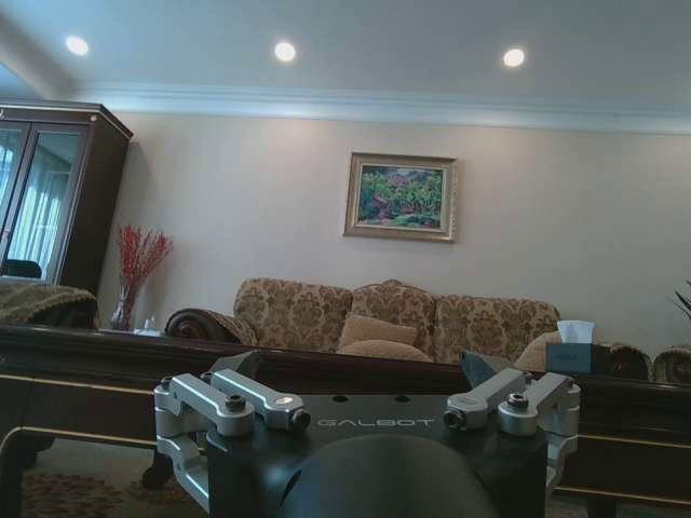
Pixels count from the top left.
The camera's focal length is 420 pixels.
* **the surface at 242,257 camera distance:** 3.10 m.
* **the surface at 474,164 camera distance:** 3.15 m.
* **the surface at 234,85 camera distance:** 3.37 m.
